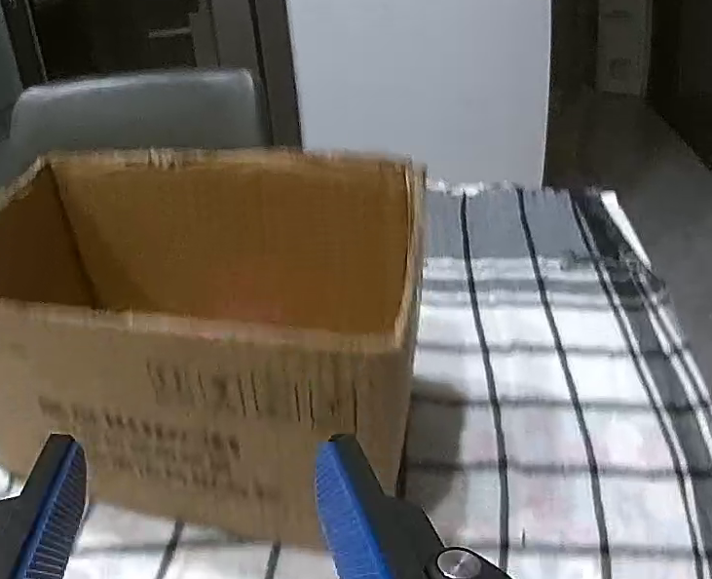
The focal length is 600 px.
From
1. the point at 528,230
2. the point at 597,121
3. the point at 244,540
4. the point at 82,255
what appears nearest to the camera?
the point at 244,540

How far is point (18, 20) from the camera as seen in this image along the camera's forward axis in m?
1.337

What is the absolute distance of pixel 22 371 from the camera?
0.240 meters

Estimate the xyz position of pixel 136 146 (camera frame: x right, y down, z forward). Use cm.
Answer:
(-26.2, -17.7, 68.4)

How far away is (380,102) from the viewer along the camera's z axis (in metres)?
1.359

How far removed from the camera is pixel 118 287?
395 millimetres

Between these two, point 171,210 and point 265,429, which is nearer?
point 265,429

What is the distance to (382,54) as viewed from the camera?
1286 mm

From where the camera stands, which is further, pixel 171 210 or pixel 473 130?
pixel 473 130

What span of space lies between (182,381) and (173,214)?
15.8cm

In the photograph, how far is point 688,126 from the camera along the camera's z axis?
2.611 m

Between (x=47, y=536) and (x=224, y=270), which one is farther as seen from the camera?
(x=224, y=270)

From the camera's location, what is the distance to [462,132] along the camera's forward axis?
54.42 inches

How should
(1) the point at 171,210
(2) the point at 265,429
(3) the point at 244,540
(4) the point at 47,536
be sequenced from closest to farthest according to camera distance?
1. (4) the point at 47,536
2. (2) the point at 265,429
3. (3) the point at 244,540
4. (1) the point at 171,210

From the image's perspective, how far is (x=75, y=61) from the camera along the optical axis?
312.4 centimetres

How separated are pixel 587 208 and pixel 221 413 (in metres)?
0.478

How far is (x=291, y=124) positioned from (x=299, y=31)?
0.234 m

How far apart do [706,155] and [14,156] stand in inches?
110.19

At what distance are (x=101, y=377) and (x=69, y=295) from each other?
0.572 feet

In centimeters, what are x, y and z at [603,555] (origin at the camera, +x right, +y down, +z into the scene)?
(14.2, 13.9, 28.5)

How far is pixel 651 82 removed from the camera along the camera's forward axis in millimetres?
2999

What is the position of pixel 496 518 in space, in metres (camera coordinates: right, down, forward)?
(0.082, 0.123, 0.309)

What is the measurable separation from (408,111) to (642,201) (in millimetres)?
1244
